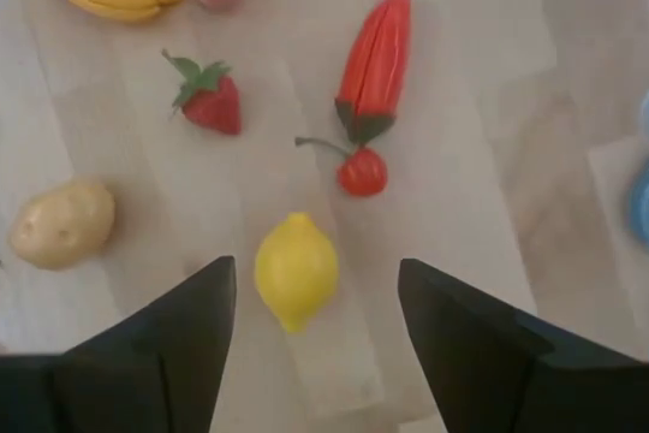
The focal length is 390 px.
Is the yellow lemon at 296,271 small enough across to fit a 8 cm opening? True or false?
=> True
